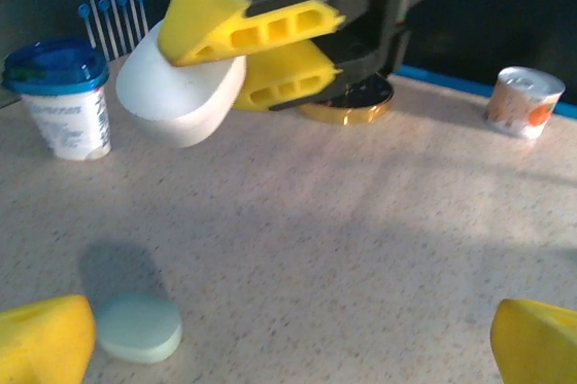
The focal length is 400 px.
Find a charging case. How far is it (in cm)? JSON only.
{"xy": [167, 92], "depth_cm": 14.5}
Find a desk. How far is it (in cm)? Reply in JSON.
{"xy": [368, 256], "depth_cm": 35.1}
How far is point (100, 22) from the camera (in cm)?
61.6
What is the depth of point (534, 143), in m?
0.503
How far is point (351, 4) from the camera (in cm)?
14.6
